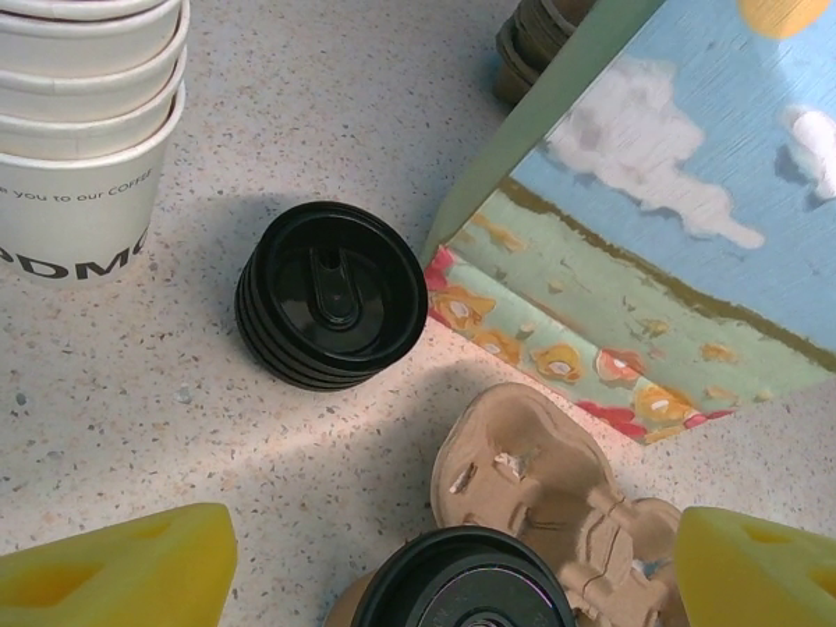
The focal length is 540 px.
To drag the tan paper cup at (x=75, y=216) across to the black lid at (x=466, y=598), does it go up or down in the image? down
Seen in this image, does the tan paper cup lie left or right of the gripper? left
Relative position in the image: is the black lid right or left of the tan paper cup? right
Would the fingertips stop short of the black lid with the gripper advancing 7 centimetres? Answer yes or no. no
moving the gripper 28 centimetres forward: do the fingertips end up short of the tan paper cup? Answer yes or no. no
